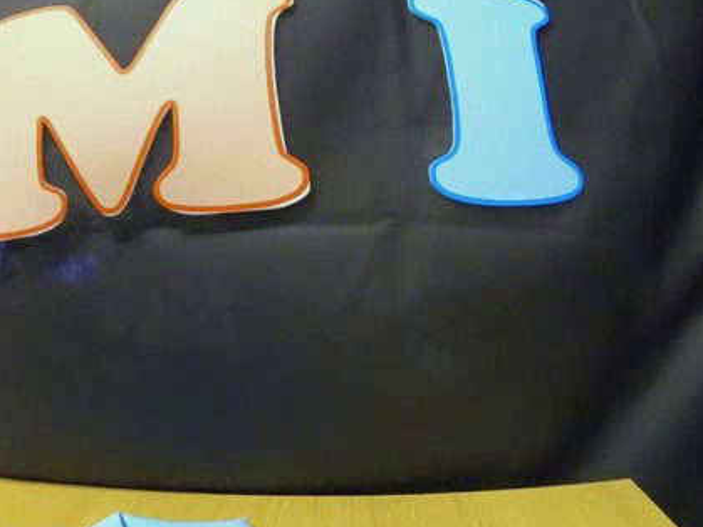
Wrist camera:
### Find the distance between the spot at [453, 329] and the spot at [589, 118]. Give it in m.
0.313 meters

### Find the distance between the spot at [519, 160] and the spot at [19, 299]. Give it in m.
0.539 meters

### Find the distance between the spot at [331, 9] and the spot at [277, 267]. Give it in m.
0.327 meters

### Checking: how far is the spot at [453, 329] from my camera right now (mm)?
532 millimeters

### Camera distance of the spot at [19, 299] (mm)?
475 millimeters

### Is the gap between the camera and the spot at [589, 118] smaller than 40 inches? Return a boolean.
True

